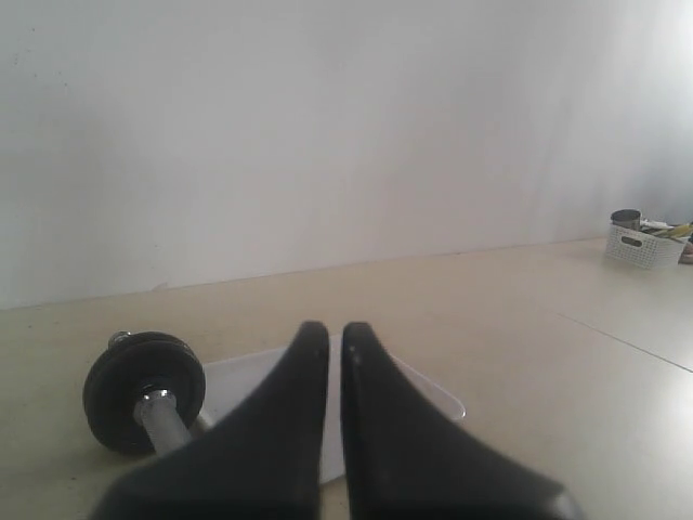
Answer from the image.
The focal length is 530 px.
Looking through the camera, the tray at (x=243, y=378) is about 20 in away.
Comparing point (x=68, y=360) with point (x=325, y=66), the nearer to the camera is point (x=68, y=360).
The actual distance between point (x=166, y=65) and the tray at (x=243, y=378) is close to 14 in.
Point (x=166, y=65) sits 23 in from the camera.
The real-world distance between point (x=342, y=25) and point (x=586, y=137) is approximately 26 in.
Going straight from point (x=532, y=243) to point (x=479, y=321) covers 20 in.
